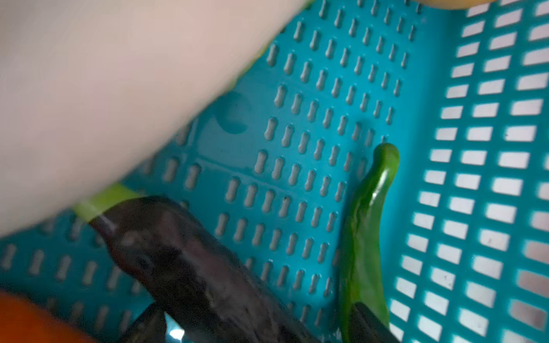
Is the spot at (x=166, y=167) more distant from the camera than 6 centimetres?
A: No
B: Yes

B

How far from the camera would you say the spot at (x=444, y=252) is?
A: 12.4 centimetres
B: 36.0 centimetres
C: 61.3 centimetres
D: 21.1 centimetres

A

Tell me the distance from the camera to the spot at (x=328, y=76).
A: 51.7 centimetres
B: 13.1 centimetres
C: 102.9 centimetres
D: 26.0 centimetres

B

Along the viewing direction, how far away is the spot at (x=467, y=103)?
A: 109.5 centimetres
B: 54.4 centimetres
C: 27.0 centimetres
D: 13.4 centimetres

D

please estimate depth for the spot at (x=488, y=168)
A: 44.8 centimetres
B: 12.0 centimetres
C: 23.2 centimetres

B

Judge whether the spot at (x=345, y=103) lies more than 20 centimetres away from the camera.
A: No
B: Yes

A

